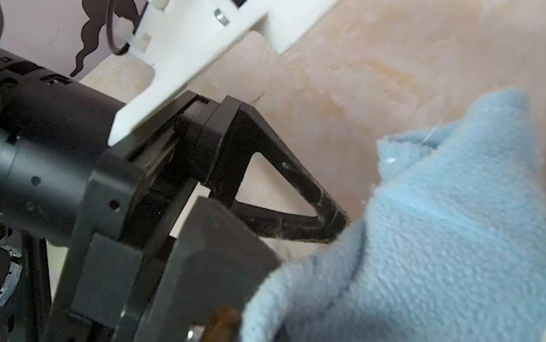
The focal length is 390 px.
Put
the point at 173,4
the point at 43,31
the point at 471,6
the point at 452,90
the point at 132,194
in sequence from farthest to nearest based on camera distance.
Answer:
the point at 43,31 → the point at 471,6 → the point at 452,90 → the point at 173,4 → the point at 132,194

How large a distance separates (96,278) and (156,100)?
0.171 feet

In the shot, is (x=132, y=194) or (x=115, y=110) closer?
(x=132, y=194)

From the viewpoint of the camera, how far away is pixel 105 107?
0.477ft

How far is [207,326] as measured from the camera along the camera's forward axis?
101mm

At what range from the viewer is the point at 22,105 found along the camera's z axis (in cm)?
13.4

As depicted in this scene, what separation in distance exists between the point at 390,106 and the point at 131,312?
0.251 metres

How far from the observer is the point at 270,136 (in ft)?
0.653

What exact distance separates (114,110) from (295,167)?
9.3 cm

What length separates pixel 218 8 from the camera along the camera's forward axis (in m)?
0.117

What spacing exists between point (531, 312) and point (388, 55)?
254mm

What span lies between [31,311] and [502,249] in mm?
375

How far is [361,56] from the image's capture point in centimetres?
33.8

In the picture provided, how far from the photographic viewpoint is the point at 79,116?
138 mm

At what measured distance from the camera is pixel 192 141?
15.0 centimetres

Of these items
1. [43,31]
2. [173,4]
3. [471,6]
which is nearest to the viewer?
[173,4]

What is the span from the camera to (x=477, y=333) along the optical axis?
10.8cm

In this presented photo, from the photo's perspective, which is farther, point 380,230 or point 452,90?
point 452,90

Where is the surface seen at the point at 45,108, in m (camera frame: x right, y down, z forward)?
(-0.083, -0.022, 0.136)

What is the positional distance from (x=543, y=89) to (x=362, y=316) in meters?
0.230

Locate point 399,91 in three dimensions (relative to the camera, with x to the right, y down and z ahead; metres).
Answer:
(0.099, -0.060, 0.304)

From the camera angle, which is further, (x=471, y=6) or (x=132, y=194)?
(x=471, y=6)

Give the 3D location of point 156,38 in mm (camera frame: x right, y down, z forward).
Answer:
(-42, -45, 133)
